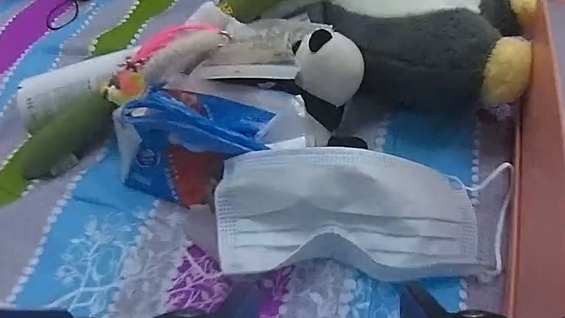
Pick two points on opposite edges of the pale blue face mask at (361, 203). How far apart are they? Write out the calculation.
True size ≈ 7.2 cm
Opposite edges: (359, 269), (364, 150)
Apparent size = √((364 - 359)² + (269 - 150)²) = 119 px
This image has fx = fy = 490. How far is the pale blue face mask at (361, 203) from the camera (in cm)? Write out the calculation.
Depth = focal length × true size / apparent size = 490 × 7.2 / 119 = 29.6 cm
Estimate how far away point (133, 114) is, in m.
0.330
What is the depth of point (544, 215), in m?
0.229
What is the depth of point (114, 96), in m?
0.349
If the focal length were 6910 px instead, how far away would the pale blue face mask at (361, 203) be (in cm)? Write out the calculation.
Depth = focal length × true size / apparent size = 6910 × 7.2 / 119 = 418.1 cm
